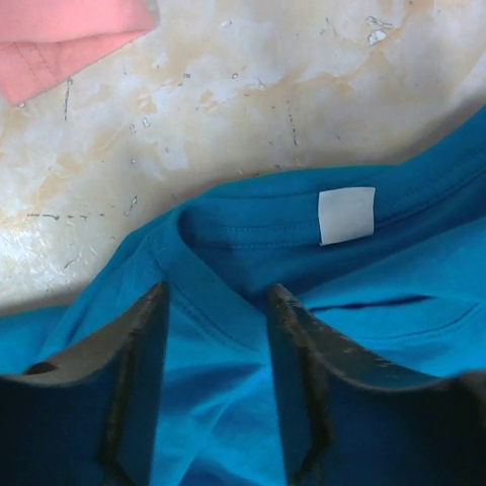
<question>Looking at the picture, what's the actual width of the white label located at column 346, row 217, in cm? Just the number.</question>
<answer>2.5</answer>
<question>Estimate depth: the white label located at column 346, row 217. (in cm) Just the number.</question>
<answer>17.6</answer>
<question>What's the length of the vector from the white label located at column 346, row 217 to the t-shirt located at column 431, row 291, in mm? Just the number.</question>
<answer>46</answer>
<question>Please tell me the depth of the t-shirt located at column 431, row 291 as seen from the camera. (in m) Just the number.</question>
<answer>0.154</answer>
